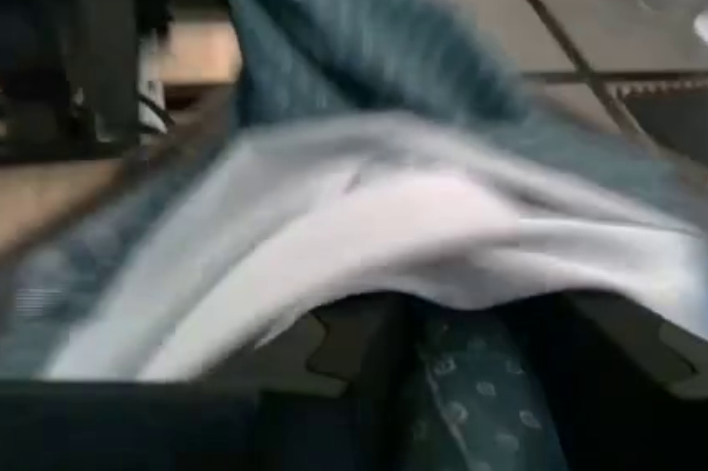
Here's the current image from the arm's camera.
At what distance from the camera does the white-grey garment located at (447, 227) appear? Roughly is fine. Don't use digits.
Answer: Nine centimetres
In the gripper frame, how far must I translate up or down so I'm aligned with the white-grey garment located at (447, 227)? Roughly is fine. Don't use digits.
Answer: Two centimetres up
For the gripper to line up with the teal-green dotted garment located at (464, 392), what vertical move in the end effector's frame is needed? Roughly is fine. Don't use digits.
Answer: One centimetre down
